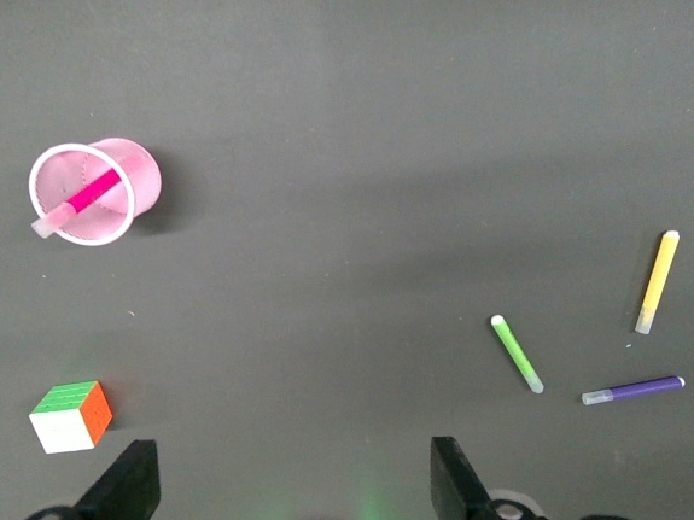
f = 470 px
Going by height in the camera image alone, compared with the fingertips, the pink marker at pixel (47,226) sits higher.
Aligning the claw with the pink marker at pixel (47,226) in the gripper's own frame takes 0.23 m left and 0.10 m up.
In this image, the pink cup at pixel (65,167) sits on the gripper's left.
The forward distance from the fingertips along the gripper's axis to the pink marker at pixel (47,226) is 0.25 m.
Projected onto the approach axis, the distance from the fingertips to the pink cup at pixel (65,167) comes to 0.29 m.
